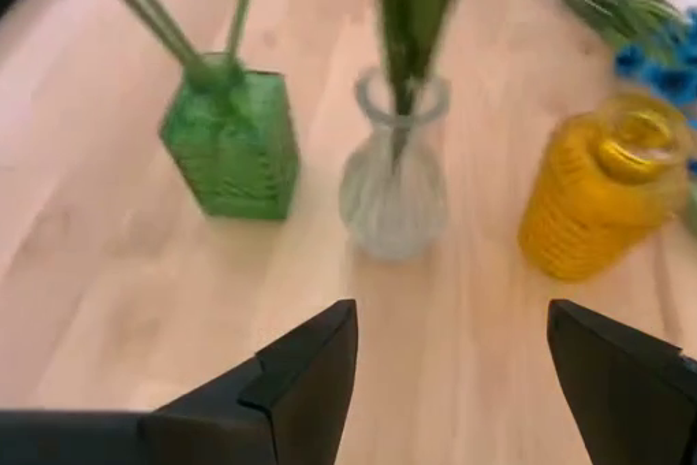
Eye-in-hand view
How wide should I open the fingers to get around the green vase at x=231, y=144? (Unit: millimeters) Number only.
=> 77
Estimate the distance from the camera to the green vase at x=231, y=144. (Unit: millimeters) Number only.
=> 214
